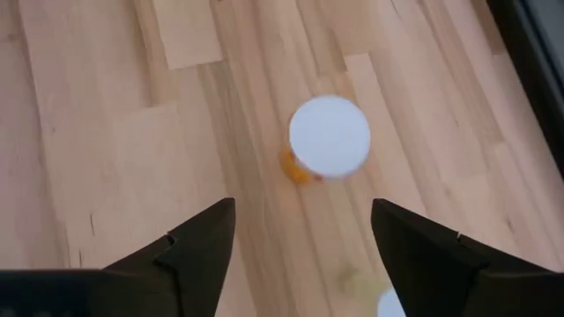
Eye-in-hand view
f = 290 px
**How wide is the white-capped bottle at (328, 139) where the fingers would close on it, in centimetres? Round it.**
4 centimetres.

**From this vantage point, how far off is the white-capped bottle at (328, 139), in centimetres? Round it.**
15 centimetres.

